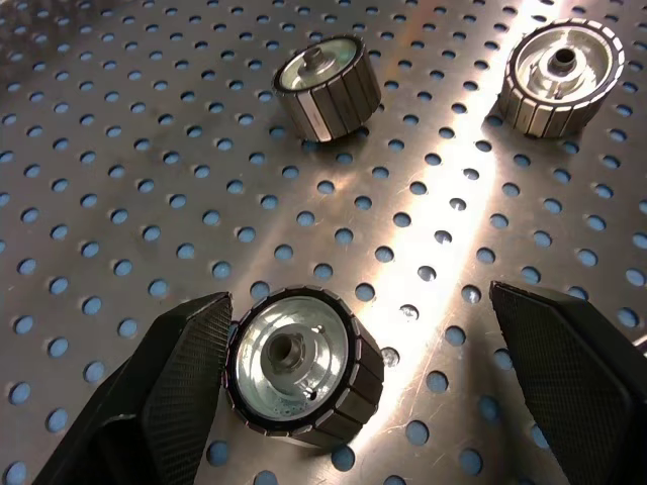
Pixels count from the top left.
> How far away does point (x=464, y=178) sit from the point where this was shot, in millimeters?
155 millimeters
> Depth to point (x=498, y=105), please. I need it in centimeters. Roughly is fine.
17 centimeters
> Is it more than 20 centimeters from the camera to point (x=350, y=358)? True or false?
false
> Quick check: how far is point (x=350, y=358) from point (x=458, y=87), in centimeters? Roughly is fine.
14 centimeters
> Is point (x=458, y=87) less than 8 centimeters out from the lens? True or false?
false
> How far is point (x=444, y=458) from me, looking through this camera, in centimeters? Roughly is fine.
11 centimeters
